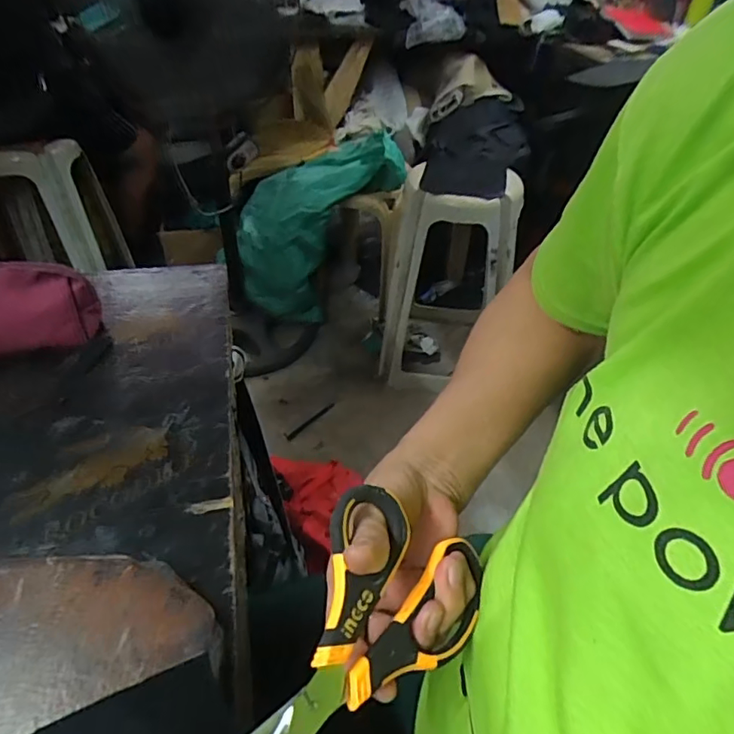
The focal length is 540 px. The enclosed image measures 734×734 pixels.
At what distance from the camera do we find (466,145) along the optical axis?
1.50 meters

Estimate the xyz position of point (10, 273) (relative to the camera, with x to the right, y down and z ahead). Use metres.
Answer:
(-0.304, -0.079, 0.460)

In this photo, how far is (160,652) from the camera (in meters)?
0.28

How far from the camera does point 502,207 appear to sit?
1171 mm

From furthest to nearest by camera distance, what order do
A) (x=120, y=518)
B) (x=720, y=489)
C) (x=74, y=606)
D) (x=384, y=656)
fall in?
(x=120, y=518) → (x=74, y=606) → (x=384, y=656) → (x=720, y=489)

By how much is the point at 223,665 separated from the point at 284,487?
802mm

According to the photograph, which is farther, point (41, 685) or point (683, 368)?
point (41, 685)

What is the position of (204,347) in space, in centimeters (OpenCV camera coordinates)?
(-15.1, -1.8, 50.3)

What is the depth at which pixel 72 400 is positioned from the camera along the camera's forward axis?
0.44m

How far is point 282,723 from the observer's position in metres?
0.23

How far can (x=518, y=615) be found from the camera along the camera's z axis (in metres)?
0.24

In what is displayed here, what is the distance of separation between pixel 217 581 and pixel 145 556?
50 mm

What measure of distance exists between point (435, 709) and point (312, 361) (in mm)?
1316

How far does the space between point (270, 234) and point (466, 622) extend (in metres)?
1.41

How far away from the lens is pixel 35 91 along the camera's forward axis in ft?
4.89

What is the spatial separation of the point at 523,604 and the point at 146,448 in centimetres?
29.4

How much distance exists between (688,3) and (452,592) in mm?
1827

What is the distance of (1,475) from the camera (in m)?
0.39

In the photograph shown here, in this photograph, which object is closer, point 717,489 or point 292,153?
point 717,489

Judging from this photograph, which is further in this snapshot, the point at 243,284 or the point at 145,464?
the point at 243,284

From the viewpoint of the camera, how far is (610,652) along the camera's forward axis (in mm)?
198

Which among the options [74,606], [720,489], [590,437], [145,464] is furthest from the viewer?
[145,464]

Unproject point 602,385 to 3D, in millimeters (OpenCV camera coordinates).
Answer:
(99, 8, 227)
